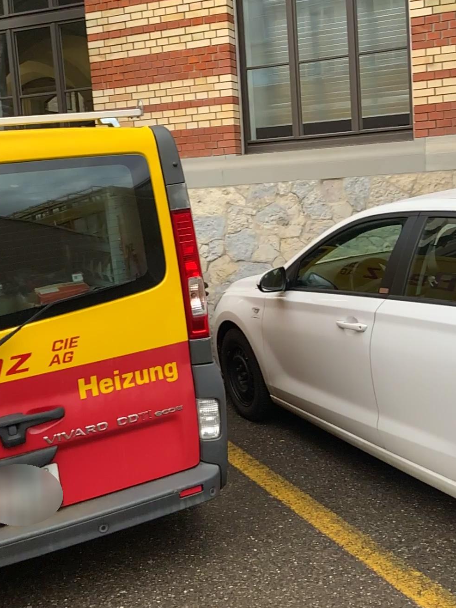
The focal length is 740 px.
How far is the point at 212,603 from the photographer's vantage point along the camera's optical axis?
2.90 m

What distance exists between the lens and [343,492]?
12.2 ft

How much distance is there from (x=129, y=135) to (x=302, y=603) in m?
1.92

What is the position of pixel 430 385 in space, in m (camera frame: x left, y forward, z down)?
(-0.85, 3.13, 0.34)

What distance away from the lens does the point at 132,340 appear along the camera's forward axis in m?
2.99

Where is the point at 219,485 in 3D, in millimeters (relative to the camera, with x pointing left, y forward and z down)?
(43, 3769, 901)

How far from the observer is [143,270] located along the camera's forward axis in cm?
298

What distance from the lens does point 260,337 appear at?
4.45 m

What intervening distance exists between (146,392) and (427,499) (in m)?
1.46

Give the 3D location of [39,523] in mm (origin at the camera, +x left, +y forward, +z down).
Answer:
(711, 2854, 824)

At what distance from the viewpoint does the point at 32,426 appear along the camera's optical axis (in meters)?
2.86

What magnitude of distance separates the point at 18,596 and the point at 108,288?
1.29 m

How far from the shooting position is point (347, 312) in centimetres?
365

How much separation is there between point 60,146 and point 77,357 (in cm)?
83

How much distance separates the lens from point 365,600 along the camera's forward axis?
9.29ft

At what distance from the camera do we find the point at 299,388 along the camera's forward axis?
13.9 ft

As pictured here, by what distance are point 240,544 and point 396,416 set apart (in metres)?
0.90
